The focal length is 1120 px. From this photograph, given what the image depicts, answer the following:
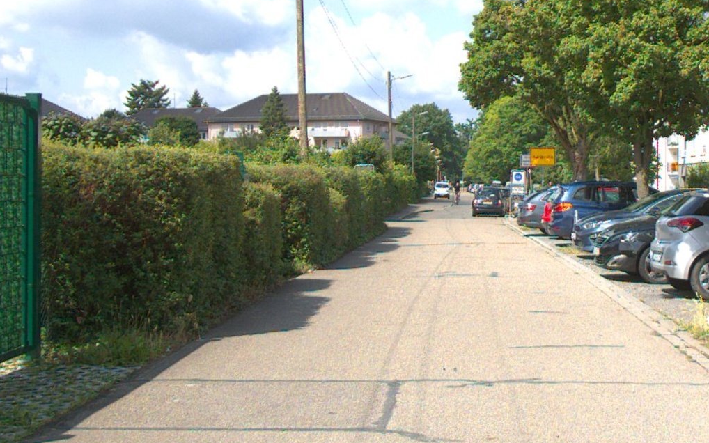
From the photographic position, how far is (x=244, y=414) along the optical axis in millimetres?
7582

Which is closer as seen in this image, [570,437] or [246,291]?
[570,437]

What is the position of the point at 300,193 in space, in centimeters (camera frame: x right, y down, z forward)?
(-92, -45, 1964)

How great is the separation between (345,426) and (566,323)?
18.7 feet

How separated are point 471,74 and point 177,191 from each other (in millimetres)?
28312

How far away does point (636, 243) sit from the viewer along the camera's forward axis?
57.0 feet

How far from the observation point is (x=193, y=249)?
11059 mm

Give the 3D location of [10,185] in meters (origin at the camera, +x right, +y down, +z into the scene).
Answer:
(-2.69, -0.27, 9.23)

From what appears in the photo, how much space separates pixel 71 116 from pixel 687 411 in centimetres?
4566

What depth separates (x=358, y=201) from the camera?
1059 inches

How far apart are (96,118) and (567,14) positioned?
2898 centimetres

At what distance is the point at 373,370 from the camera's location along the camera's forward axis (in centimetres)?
926

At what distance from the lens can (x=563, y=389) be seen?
27.7 feet

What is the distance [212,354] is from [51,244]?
5.44 feet

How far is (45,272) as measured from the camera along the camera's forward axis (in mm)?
10148

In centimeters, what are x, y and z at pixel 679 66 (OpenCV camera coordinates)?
(701, -320, 2369)

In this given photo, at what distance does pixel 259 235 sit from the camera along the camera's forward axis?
15275 mm

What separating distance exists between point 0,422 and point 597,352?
5251 millimetres

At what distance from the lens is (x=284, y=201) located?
19.8 metres

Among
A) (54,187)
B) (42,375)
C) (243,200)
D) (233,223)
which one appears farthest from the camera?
(243,200)

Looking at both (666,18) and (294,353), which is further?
(666,18)

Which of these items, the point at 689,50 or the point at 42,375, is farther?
the point at 689,50

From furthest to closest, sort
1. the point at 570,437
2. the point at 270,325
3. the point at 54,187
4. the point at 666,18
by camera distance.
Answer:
the point at 666,18 → the point at 270,325 → the point at 54,187 → the point at 570,437
